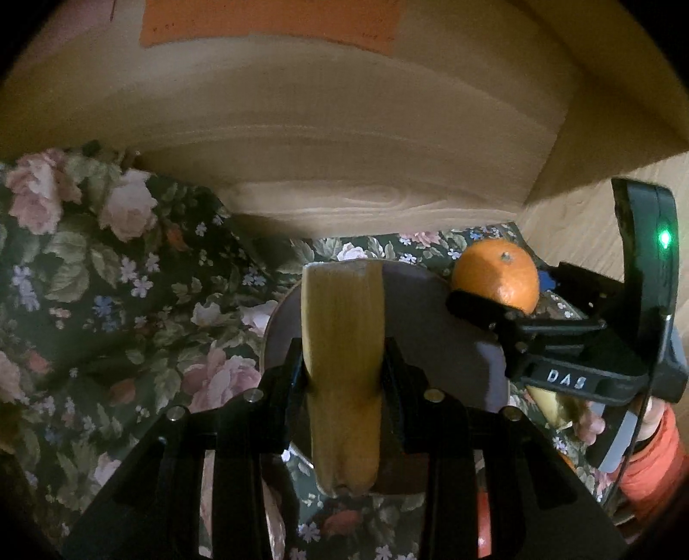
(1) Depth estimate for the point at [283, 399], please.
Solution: About 0.076 meters.
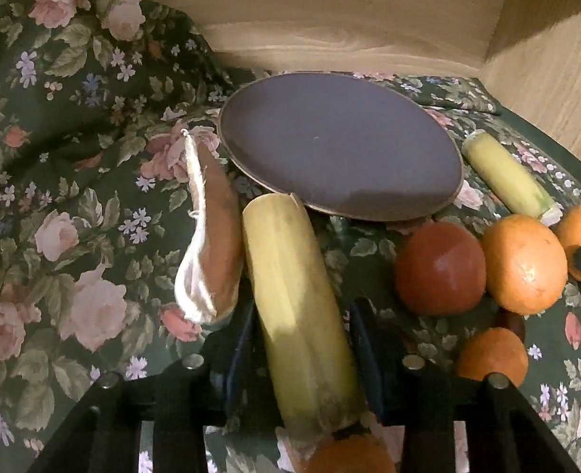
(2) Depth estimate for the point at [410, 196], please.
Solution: About 0.181 meters.
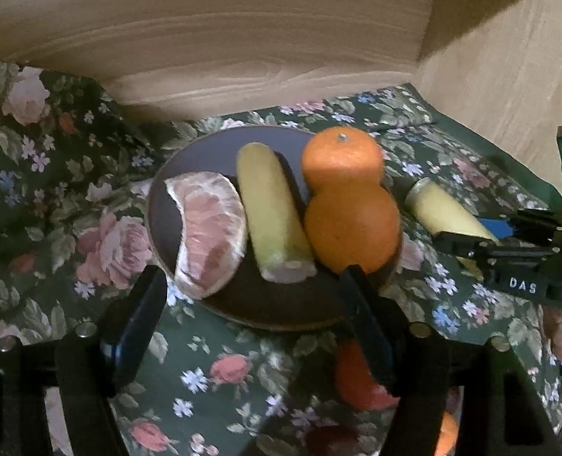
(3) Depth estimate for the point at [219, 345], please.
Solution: About 0.168 meters.
